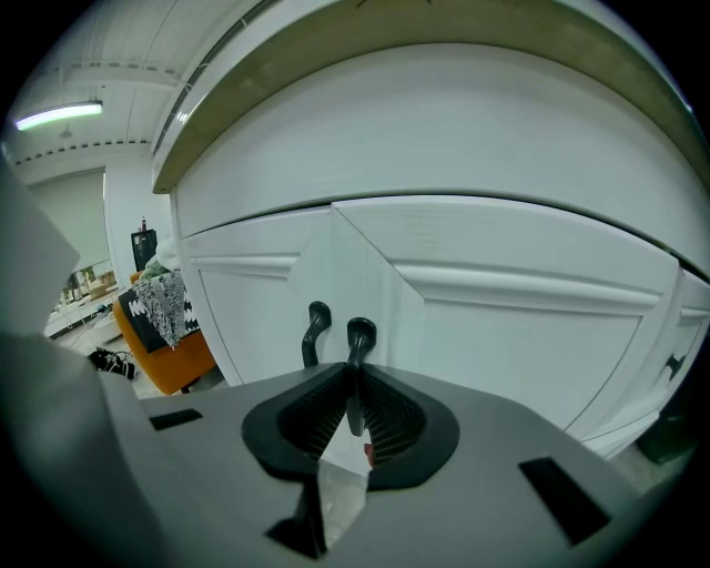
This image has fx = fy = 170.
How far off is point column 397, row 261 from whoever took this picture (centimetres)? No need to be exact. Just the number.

9

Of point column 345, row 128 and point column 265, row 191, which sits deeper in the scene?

point column 265, row 191

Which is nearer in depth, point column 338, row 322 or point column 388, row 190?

point column 388, row 190

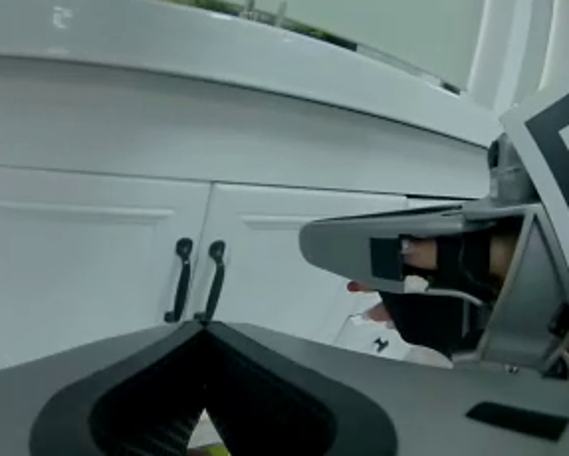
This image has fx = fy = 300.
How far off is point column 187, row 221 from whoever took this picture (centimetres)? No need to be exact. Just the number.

29

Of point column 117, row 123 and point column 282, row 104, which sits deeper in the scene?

point column 282, row 104

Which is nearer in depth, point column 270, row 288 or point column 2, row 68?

point column 2, row 68

